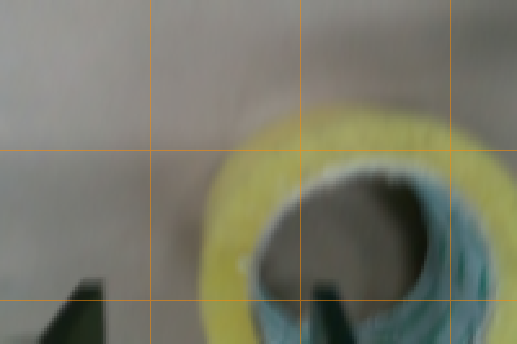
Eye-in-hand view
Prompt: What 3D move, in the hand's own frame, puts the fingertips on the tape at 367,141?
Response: Right: 0.047 meters; up: 0.061 meters; back: 0.010 meters.

